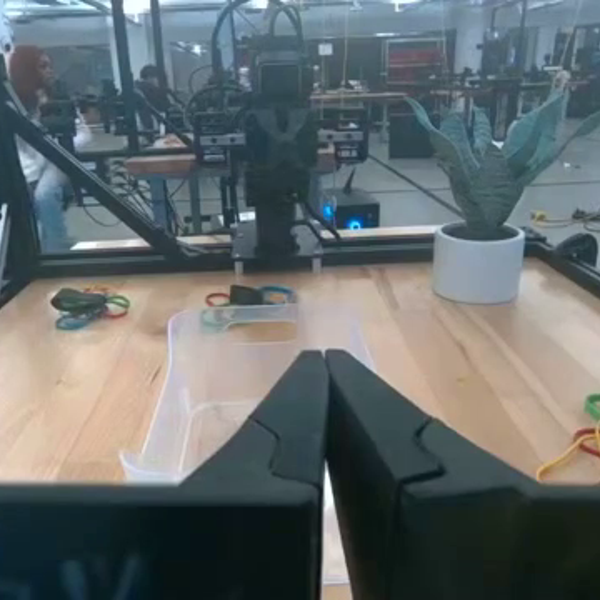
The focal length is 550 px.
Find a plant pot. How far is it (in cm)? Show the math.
Location: (475, 264)
Edge pixels: (433, 262), (522, 266)
Apparent span = sqrt((522 - 433)^2 + (266 - 262)^2) = 89 px
True span ≈ 9.7 cm
Depth = focal length * true span / apparent span = 550 * 9.7 / 89 = 59.9 cm
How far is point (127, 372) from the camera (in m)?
0.504
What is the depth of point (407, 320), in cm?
58.9
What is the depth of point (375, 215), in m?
3.230
